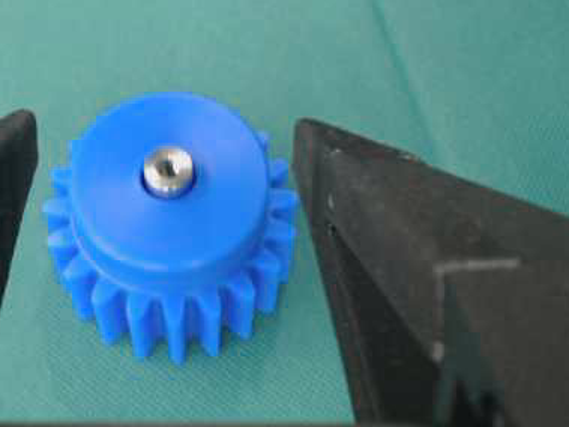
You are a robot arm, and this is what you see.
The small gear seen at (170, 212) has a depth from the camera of 23.1 cm.
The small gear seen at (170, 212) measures 6.4 cm across.
